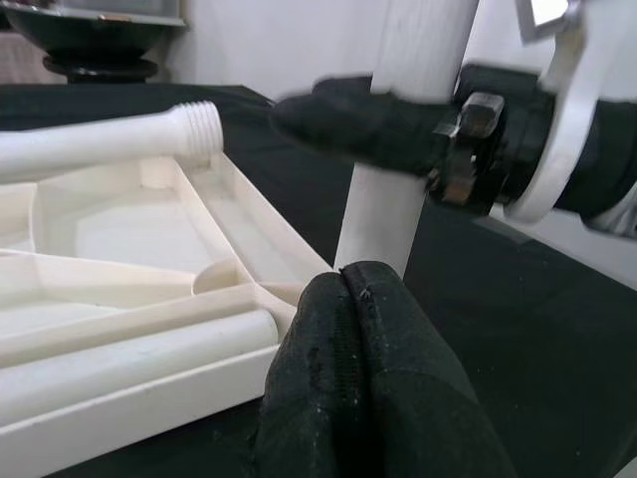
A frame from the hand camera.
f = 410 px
Prompt: How much distance separates the camera from the surface at x=433, y=105 in cm? A rough figure will do.
Response: 16 cm.

Prompt: Who is nearer to the camera, the surface at x=411, y=364 or the surface at x=91, y=311?
Response: The surface at x=411, y=364.

Prompt: Which of these two is further from the camera: the surface at x=412, y=73, the surface at x=44, y=321?
Response: The surface at x=44, y=321.

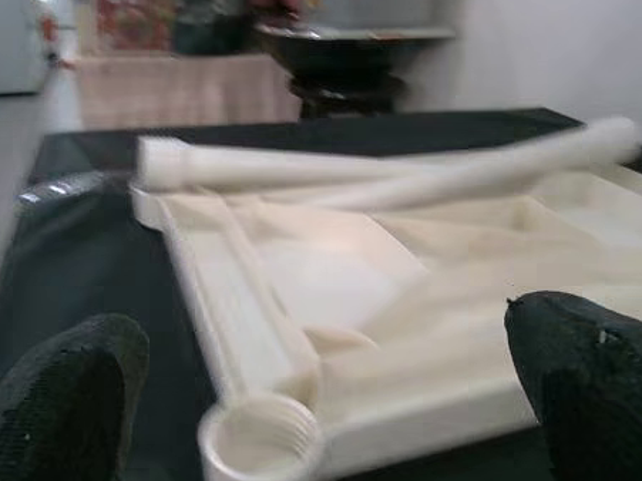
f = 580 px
Prompt: How much distance separates the camera from the surface at x=457, y=234 in cm? A rough figure will do.
Response: 52 cm.

Prompt: Who is nearer to the camera, the surface at x=295, y=411 or the surface at x=177, y=275?
Response: The surface at x=295, y=411.

Prompt: Which of these two is further from the camera: the surface at x=87, y=19, the surface at x=570, y=239?
Response: The surface at x=87, y=19.

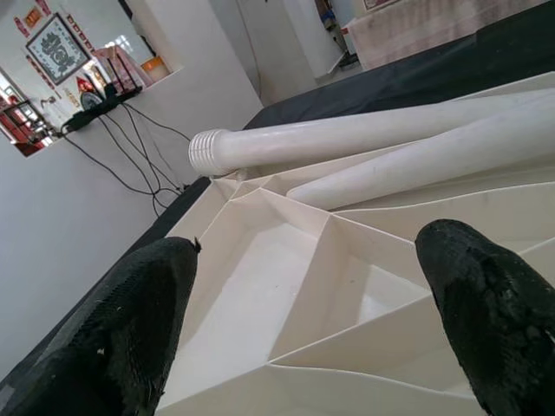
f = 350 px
Prompt: How much distance separates the camera from the surface at x=477, y=392 in cm? A rough figure will do.
Response: 7 cm.

Prompt: Who is nearer to the camera, the surface at x=231, y=229 or the surface at x=381, y=55?
Response: The surface at x=231, y=229.

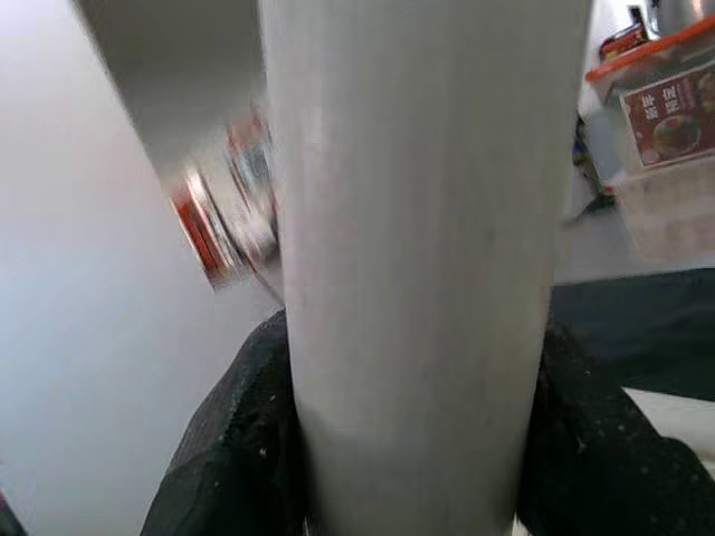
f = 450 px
Prompt: How much distance separates the camera from the surface at x=559, y=393 in cm? A rough figure will do.
Response: 6 cm.

